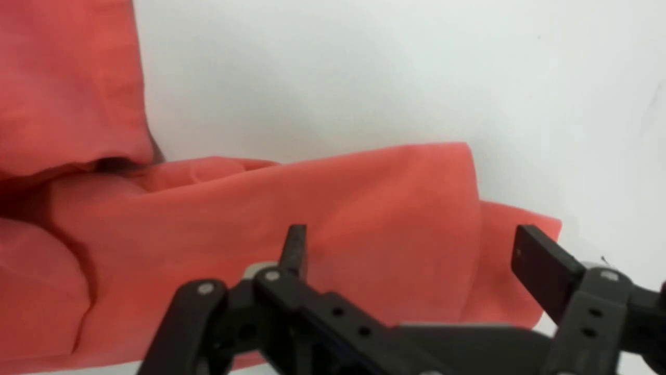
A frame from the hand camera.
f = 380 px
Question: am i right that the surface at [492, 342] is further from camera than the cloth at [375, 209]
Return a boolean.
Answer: False

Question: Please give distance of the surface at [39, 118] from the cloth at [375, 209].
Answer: 14.2 cm.

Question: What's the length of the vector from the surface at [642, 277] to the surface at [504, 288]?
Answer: 9.8 cm.

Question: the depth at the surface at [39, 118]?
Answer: 15.3 cm.

